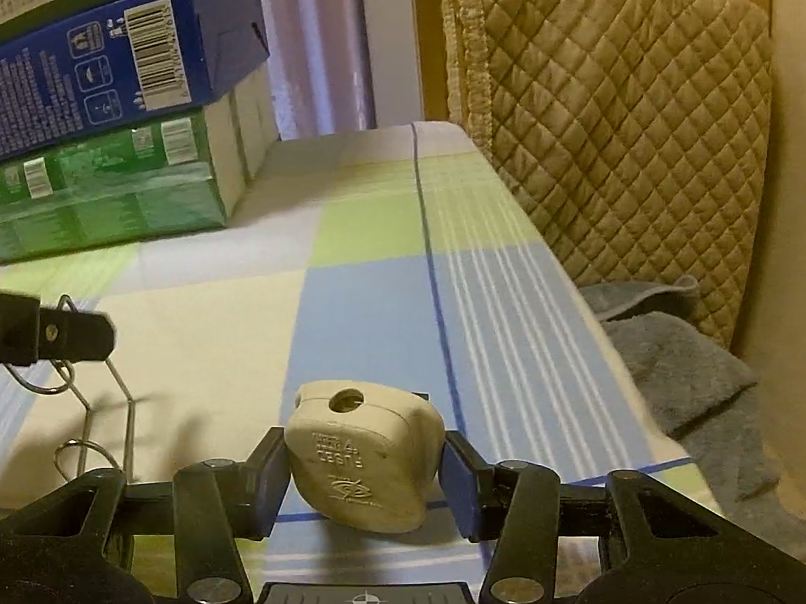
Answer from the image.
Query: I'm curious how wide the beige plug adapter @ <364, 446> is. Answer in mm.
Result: Roughly 40 millimeters.
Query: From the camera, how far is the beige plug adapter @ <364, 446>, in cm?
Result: Somewhere near 12.3 centimeters.
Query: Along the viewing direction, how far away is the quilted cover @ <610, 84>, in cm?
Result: Somewhere near 45.0 centimeters.
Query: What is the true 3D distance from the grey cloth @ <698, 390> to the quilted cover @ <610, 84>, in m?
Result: 0.321 meters
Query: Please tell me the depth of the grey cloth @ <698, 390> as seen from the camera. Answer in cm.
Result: Looks like 43.5 centimeters.
